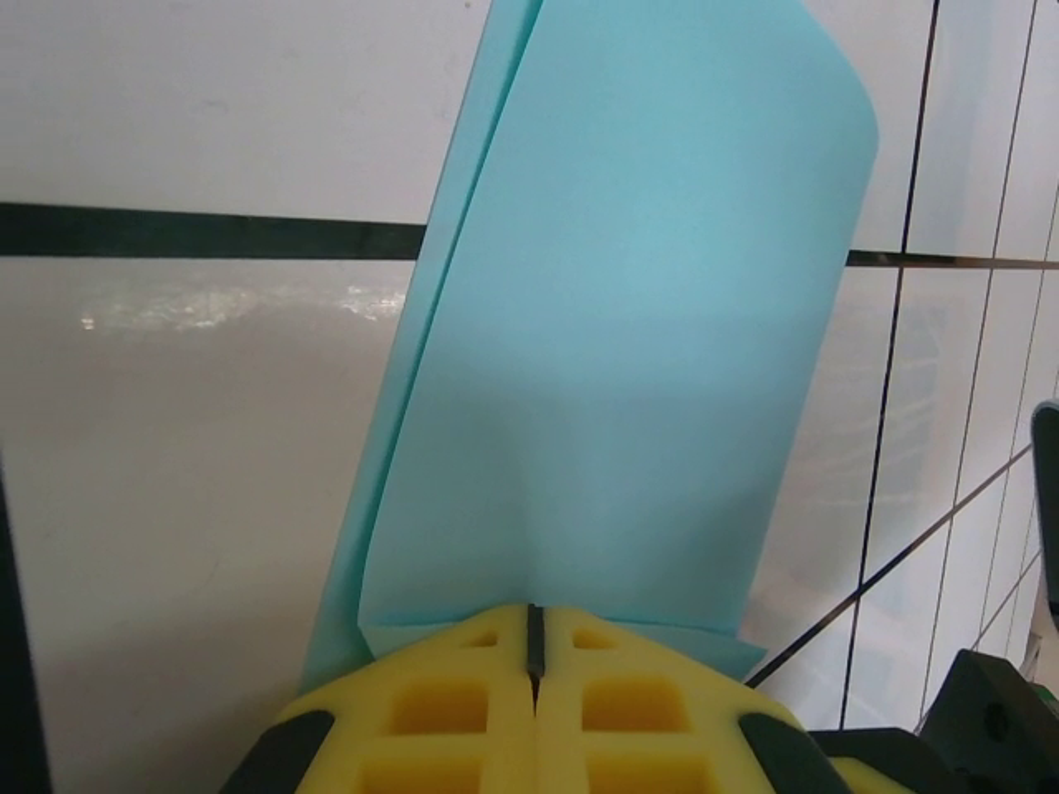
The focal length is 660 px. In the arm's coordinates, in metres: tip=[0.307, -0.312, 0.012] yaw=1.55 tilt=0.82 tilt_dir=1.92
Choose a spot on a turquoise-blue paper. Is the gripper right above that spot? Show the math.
Turquoise-blue paper: at (656, 172)
Going straight down, the gripper lands at: (520, 630)
Error right in the picture ≈ 0.027 m
Error up in the picture ≈ 0.066 m
Picture right, in the arm's axes = (cos(yaw), sin(yaw)) = (cos(1.55), sin(1.55)) = (0.021, 1.000)
Picture up, in the arm's axes = (-sin(yaw), cos(yaw)) = (-1.000, 0.021)
Move = error right × picture right + error up × picture up = 0.027 × (0.021, 1.000) + 0.066 × (-1.000, 0.021) = (-0.065, 0.028) m
Goal = tip + move = (0.307, -0.312) + (-0.065, 0.028) = (0.242, -0.284) m
Length of the move = √((-0.065)² + 0.028²) = 0.071 m
Lined up (within 0.02 m)? 0.071 ≥ 0.02, so no
